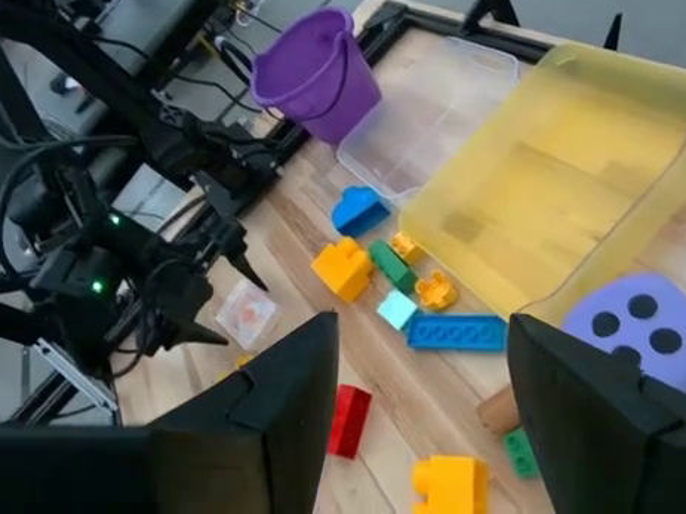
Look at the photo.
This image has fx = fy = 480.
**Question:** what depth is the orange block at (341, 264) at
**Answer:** 21.8 inches

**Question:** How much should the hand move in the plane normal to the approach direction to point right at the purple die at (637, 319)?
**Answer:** 6.1 inches right and 3.7 inches down

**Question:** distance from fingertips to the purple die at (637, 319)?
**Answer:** 10.0 inches

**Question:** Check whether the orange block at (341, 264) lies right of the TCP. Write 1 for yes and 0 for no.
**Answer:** 0

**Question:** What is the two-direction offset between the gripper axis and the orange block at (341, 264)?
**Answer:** 2.2 inches left and 6.0 inches down

